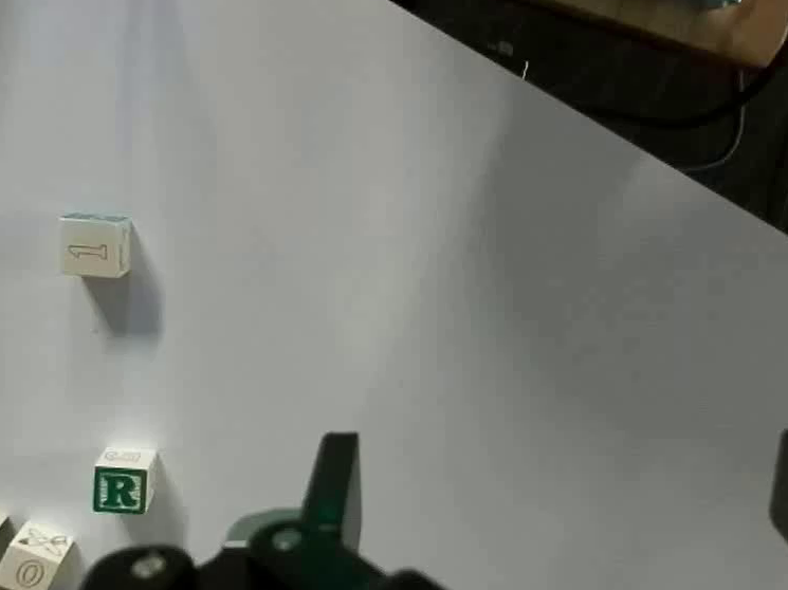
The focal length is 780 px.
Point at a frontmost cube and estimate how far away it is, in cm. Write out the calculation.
Pixel: (126, 466)
Endpoints: (125, 448), (125, 513)
Apparent size = 513 - 448 = 65 px
Actual size ≈ 3.9 cm
Distance from the camera = focal length * actual size / apparent size = 780 * 3.9 / 65 = 46.8 cm
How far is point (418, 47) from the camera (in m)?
0.442
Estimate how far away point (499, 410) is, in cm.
51.1
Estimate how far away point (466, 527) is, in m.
0.533
